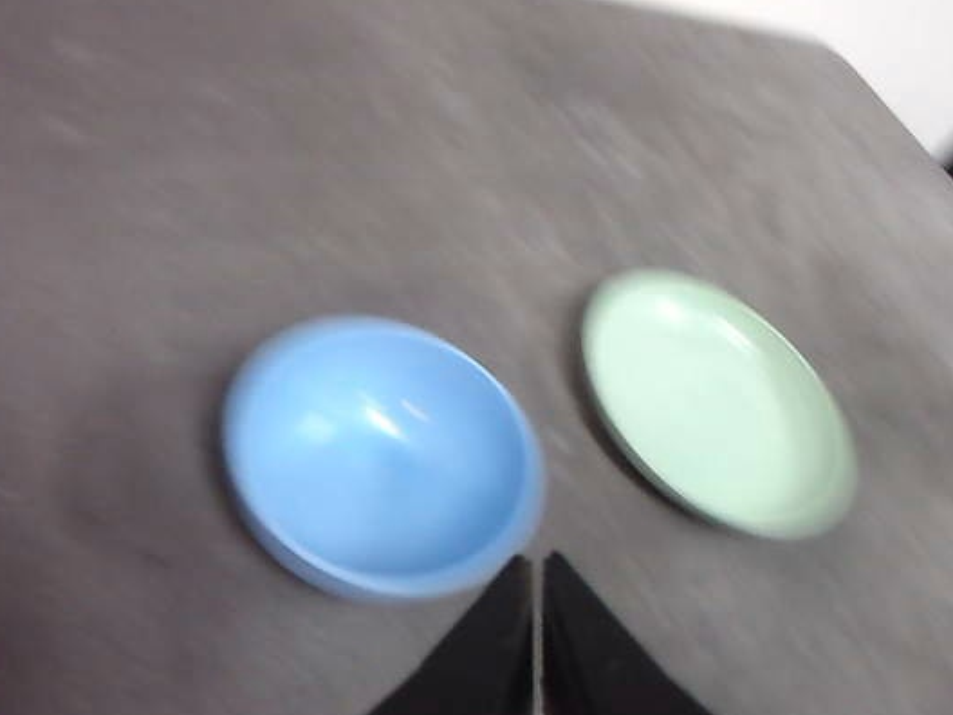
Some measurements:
What is the lateral distance, with direction, from the gripper tips to the green plate near column 719, row 412?
[A] right: 12 centimeters
[B] left: 12 centimeters
A
Sideways distance, fingertips to the blue bowl near column 387, row 472?
[A] right: 7 centimeters
[B] left: 7 centimeters
B
Report the distance the blue bowl near column 387, row 472 lies ahead of the fingertips along the gripper's heading.
[A] 25 centimeters
[B] 48 centimeters
[C] 93 centimeters
[D] 177 centimeters
A
